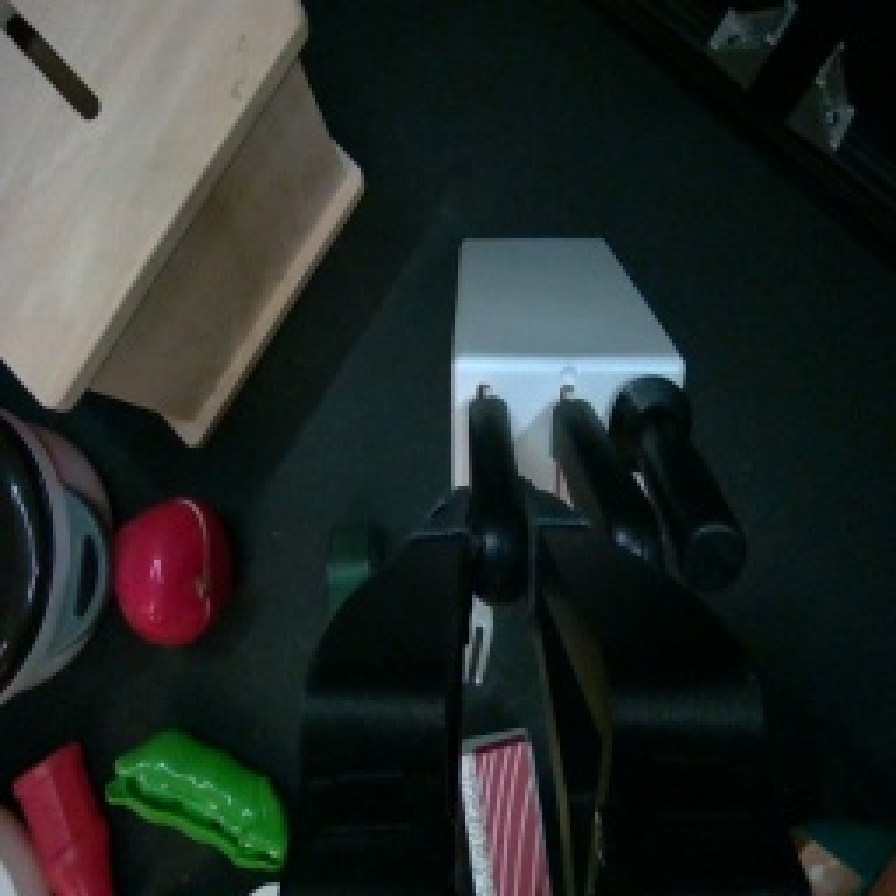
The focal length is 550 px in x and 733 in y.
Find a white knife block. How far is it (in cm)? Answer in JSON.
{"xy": [561, 309], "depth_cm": 22.0}
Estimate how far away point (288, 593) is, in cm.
32.1
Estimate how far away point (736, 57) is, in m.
0.301
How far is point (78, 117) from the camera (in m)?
0.223
